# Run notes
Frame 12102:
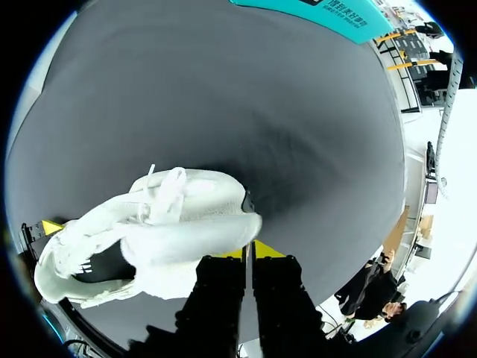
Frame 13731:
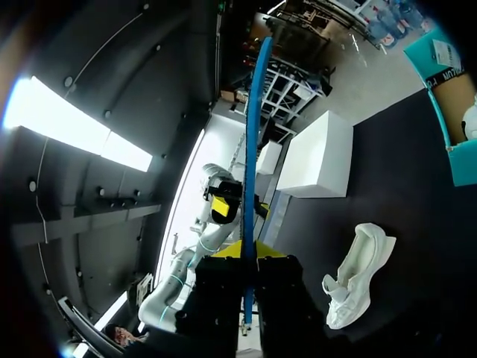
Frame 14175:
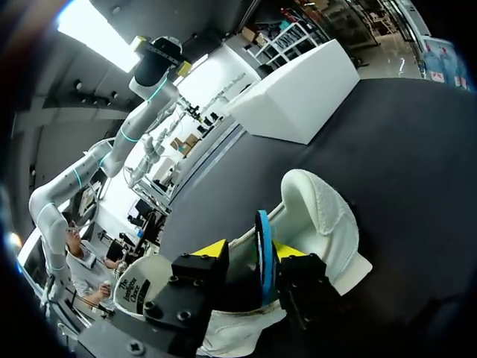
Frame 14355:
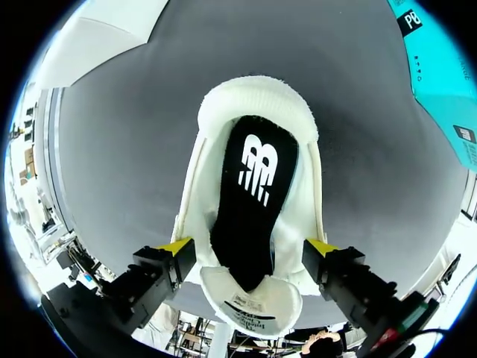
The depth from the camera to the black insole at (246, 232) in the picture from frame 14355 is 14.8 centimetres.
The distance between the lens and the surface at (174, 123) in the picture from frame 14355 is 15.9 centimetres.
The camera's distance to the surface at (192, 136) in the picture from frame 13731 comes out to 468.8 centimetres.
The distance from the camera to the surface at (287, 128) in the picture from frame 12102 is 18.7 centimetres.
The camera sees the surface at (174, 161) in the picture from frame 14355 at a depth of 17.5 centimetres.
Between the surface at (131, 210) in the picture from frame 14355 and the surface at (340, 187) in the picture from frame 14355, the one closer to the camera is the surface at (340, 187) in the picture from frame 14355.
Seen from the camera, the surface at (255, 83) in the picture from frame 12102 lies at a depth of 16.4 centimetres.
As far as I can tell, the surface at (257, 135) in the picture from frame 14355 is 11.9 centimetres from the camera.
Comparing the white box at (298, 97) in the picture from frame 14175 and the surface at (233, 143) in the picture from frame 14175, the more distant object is the surface at (233, 143) in the picture from frame 14175.
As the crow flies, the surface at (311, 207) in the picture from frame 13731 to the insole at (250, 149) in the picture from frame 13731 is 66.1 centimetres.
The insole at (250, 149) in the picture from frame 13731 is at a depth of 9.3 centimetres.
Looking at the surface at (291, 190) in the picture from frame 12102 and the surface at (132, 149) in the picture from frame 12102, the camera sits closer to the surface at (132, 149) in the picture from frame 12102.
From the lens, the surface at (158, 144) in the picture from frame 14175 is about 178.8 centimetres away.
